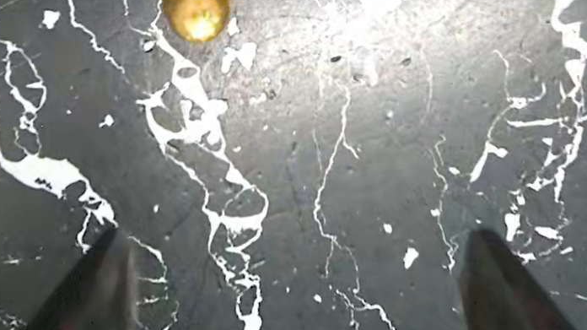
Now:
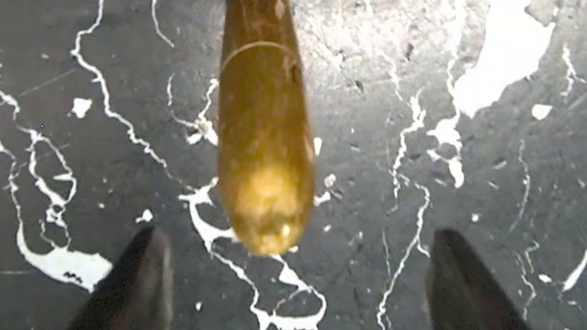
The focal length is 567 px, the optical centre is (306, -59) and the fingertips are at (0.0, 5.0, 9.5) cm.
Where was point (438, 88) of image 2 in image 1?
out of view
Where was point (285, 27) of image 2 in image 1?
out of view
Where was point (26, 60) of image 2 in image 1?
out of view
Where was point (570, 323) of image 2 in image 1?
[480, 214]
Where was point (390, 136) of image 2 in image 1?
[313, 40]
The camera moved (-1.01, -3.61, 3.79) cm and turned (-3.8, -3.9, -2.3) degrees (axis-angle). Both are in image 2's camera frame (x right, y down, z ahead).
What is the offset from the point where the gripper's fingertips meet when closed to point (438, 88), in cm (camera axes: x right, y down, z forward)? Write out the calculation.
In image 1: out of view, so can't triangulate
Depth by eye ≈ 17.3 cm
Right of the camera ≈ 4.0 cm
Down from the camera ≈ 4.2 cm
Offset = (right, down, depth) - fingertips = (4.0, 4.2, 17.3) - (0.0, 5.0, 9.5) = (4.0, -0.8, 7.8) cm
Between the fingers? no
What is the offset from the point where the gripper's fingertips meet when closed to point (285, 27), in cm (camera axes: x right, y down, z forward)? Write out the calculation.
In image 1: out of view, so can't triangulate
Depth by eye ≈ 13.4 cm
Right of the camera = (x - centre x) × depth / focal length = (285 - 306) × 13.4 / 567 = -0.5 cm
Down from the camera = (y - centre y) × depth / focal length = (27 - (-59)) × 13.4 / 567 = 2.0 cm
Offset = (right, down, depth) - fingertips = (-0.5, 2.0, 13.4) - (0.0, 5.0, 9.5) = (-0.5, -3.0, 3.9) cm
Between the fingers? no
